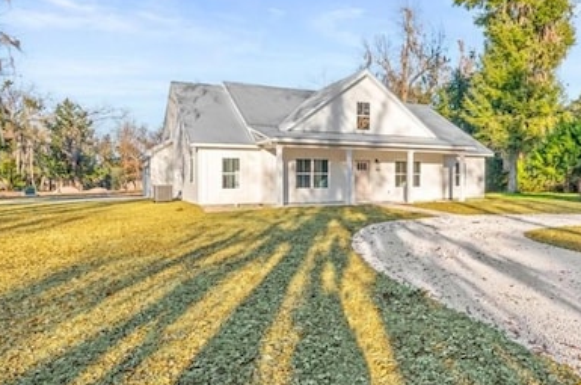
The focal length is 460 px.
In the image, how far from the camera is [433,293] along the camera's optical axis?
5.44 meters

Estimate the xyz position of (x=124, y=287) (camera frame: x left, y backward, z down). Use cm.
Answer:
(204, -611, 119)

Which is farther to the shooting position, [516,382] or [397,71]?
[397,71]

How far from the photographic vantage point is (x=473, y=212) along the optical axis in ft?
47.7

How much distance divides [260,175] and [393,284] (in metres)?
11.9

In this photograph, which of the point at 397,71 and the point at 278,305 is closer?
the point at 278,305

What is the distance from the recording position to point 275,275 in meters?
6.42

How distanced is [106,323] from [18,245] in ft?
18.9

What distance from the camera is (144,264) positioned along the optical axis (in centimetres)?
739

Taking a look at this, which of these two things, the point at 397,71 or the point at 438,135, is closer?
the point at 438,135

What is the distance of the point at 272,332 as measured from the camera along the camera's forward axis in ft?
14.1

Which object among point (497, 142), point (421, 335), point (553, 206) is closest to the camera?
point (421, 335)

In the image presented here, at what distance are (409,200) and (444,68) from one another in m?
19.1

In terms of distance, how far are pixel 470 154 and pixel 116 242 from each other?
15.6m

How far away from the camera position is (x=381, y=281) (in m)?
5.98

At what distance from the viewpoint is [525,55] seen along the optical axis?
21.7 meters

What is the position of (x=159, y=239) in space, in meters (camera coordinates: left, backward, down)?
(2.63, -9.87, 0.95)

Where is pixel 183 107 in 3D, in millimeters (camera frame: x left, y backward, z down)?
(4172, -18967, -3409)

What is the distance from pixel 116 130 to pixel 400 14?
2989cm

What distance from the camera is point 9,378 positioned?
3.71 meters

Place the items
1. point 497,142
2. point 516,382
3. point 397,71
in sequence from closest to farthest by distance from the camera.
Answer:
point 516,382 < point 497,142 < point 397,71

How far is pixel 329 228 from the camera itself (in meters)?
10.8

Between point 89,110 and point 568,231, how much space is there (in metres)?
41.1
